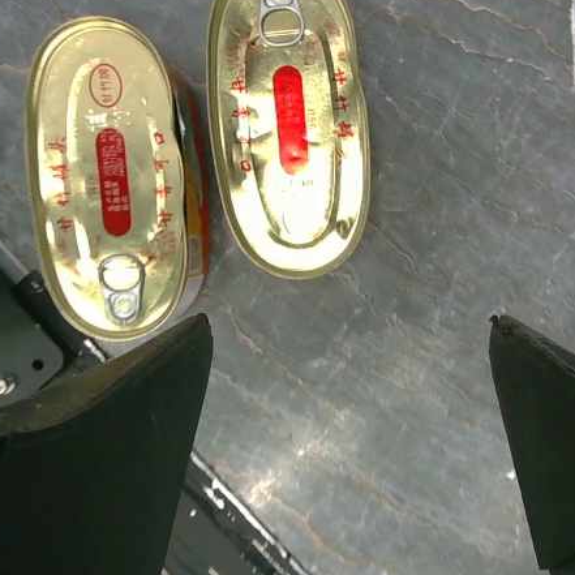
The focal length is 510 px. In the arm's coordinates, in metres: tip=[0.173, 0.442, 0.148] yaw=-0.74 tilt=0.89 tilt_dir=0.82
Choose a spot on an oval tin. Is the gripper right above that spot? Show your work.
Oval tin: pixel (290, 131)
Spot straight below the gripper: (344, 305)
Gap right in the picture ≈ -0.026 m
Gap up in the picture ≈ 0.083 m
Picture right, in the arm's axes = (cos(yaw), sin(yaw)) = (cos(-0.74), sin(-0.74)) = (0.738, -0.674)
Picture up, in the arm's axes = (-sin(yaw), cos(yaw)) = (0.674, 0.738)
Move = gap right × picture right + gap up × picture up = -0.026 × (0.738, -0.674) + 0.083 × (0.674, 0.738) = (0.037, 0.079) m
Goal = tip + move = (0.173, 0.442) + (0.037, 0.079) = (0.210, 0.521) m
Length of the move = √(0.037² + 0.079²) = 0.087 m
Lined up (within 0.02 m)? 0.087 ≥ 0.02, so no
